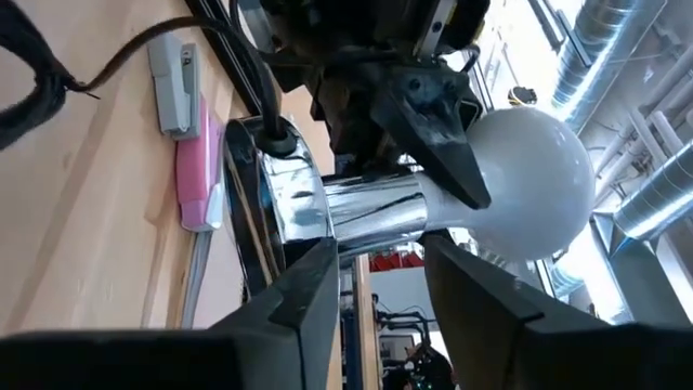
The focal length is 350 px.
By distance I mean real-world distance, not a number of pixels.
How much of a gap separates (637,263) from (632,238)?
21.3 centimetres

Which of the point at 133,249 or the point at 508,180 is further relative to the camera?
the point at 133,249

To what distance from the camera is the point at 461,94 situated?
192 mm

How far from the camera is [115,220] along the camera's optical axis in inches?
12.28

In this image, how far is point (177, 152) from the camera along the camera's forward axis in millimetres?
413

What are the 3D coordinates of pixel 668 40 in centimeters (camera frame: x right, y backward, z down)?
(260.5, -281.0, -123.6)

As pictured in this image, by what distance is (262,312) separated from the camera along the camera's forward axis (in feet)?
0.201

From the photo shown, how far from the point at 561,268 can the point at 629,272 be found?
0.643 meters

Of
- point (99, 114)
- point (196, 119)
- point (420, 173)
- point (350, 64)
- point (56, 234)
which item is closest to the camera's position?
point (420, 173)

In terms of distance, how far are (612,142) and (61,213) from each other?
413.7 cm

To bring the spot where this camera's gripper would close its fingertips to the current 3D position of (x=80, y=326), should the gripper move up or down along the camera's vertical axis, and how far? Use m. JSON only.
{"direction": "down", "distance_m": 0.083}

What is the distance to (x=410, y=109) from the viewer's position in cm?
17.8

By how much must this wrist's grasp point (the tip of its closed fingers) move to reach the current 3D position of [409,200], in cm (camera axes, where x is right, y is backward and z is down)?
(2.0, -6.2, -1.5)

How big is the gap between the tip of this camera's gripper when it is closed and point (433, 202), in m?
0.072

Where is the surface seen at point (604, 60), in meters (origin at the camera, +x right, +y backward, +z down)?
(2.378, -3.189, -1.228)

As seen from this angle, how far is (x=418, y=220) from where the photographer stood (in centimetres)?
17.0

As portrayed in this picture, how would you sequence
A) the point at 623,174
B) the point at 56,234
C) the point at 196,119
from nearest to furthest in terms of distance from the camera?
1. the point at 56,234
2. the point at 196,119
3. the point at 623,174

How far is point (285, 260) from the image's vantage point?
137 millimetres

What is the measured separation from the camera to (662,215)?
2.582 meters

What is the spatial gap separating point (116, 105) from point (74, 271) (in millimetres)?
157

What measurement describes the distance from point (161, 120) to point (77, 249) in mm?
167

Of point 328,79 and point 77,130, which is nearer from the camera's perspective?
point 328,79

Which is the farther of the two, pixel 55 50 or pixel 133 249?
pixel 133 249

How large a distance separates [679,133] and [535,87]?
1.499 meters

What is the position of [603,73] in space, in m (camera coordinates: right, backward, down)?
(2.439, -3.285, -1.142)

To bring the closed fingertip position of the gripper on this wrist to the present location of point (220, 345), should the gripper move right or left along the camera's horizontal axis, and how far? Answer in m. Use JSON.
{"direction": "left", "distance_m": 0.023}

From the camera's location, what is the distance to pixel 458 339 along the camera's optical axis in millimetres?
81
